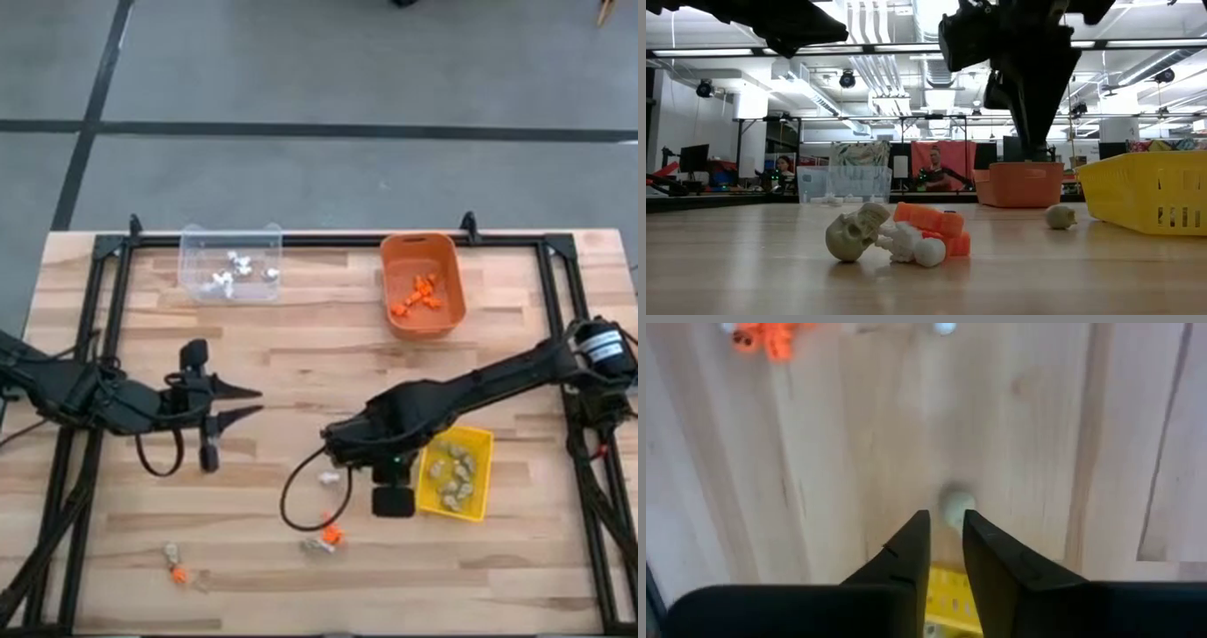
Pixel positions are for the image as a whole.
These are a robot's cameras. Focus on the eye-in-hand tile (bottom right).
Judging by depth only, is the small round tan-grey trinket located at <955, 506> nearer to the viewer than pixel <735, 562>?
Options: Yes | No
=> Yes
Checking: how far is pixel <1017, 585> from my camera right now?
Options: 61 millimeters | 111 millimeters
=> 61 millimeters
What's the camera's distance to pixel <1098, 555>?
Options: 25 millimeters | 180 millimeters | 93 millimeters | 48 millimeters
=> 180 millimeters
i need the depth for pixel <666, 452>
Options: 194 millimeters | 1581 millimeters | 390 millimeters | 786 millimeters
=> 194 millimeters
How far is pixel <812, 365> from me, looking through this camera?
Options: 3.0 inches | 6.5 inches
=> 6.5 inches
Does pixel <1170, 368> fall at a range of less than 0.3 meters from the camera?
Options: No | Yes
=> Yes
